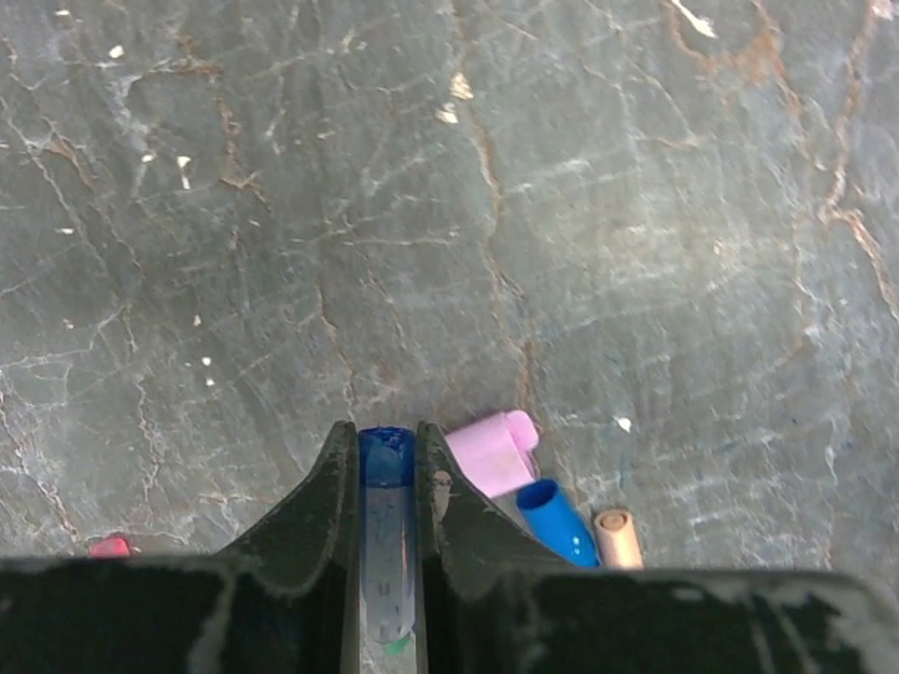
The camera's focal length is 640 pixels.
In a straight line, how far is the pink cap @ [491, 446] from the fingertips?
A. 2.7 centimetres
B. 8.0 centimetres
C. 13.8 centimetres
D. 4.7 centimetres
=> D
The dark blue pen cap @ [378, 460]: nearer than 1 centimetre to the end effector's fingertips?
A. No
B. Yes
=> A
